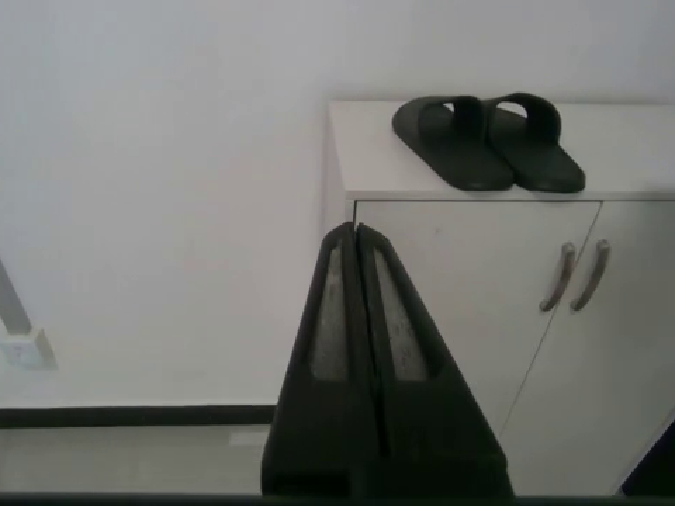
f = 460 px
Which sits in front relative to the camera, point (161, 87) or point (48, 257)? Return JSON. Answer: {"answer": "point (161, 87)"}
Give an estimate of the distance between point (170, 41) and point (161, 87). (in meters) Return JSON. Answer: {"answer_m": 0.05}
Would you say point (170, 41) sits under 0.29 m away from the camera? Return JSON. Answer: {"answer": false}
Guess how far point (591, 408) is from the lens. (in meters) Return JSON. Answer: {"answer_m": 0.56}
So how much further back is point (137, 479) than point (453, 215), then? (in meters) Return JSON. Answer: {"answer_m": 0.41}
